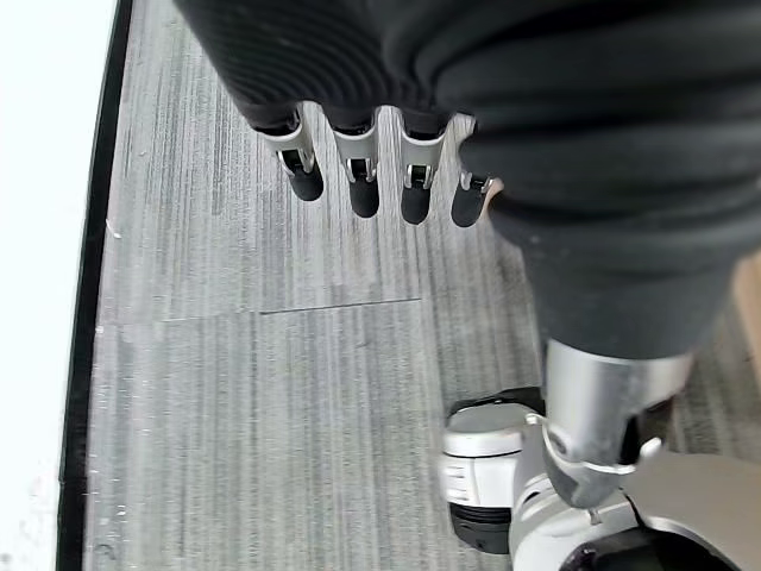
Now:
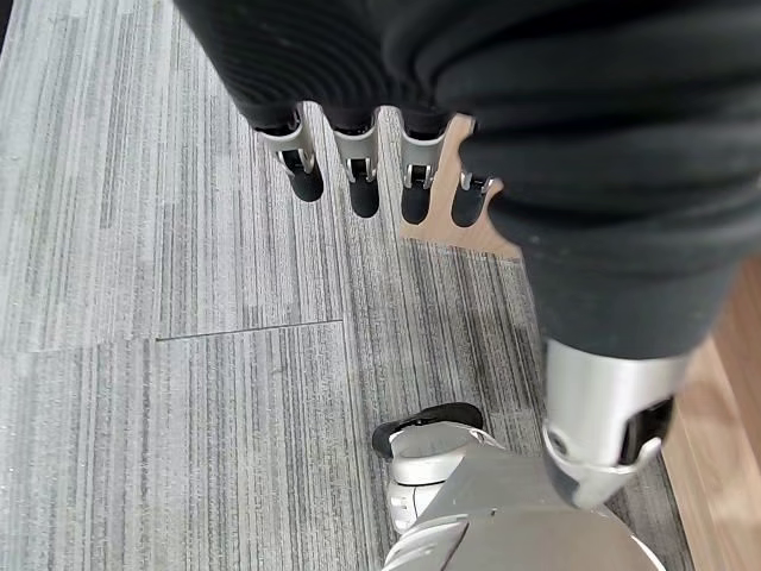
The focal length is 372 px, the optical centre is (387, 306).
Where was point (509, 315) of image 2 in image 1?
hidden
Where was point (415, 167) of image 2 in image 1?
on the gripper
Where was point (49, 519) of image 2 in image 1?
[181, 458]
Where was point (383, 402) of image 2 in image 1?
[461, 380]
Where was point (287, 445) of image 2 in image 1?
[371, 412]
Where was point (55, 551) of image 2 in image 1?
[186, 484]
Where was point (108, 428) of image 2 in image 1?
[225, 387]
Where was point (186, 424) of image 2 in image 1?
[286, 387]
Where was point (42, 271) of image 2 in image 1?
[169, 253]
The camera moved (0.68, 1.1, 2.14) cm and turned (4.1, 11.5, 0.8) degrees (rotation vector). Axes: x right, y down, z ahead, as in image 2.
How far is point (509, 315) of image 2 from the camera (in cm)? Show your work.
Match in image 1: hidden, so can't triangulate
Depth by eye ≈ 67.2 cm
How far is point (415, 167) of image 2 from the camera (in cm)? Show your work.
Match in image 1: it moves with the camera, so can't triangulate
Depth by eye ≈ 16.1 cm
